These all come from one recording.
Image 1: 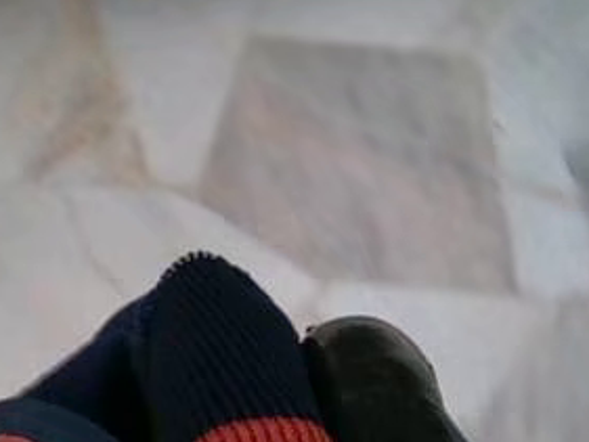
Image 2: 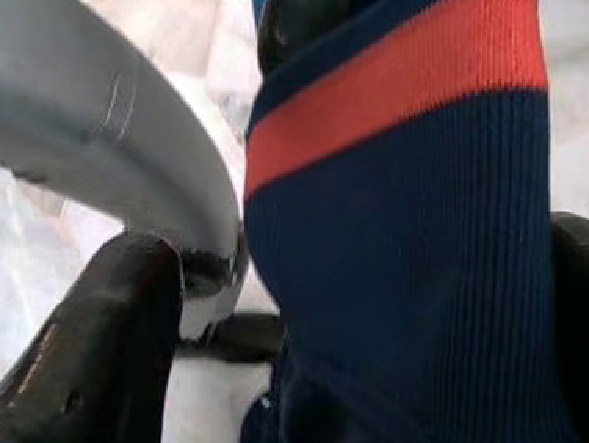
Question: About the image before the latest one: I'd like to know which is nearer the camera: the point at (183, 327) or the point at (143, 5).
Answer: The point at (183, 327)

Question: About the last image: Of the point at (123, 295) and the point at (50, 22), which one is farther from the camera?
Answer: The point at (50, 22)

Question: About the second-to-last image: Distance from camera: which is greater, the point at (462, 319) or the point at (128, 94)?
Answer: The point at (128, 94)

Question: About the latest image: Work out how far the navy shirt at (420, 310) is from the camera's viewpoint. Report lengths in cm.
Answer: 7.6 centimetres

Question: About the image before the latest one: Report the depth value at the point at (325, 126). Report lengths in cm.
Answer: 86.0 centimetres

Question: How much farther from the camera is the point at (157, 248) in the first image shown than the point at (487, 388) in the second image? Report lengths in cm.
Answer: 73.4 centimetres

